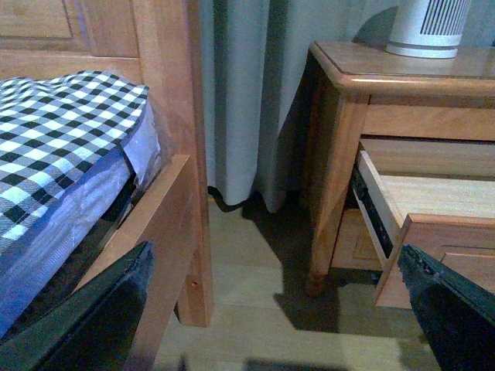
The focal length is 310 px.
### I need to line up with the drawer at x=425, y=193. How far sideways?
Right 24.4 centimeters

### I need to line up with the checked cover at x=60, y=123. How far sideways?
Left 17.1 centimeters

### Still short of the drawer at x=425, y=193 after the jaws advance 52 centimeters straight ahead? Write 1 for yes and 0 for no.
0

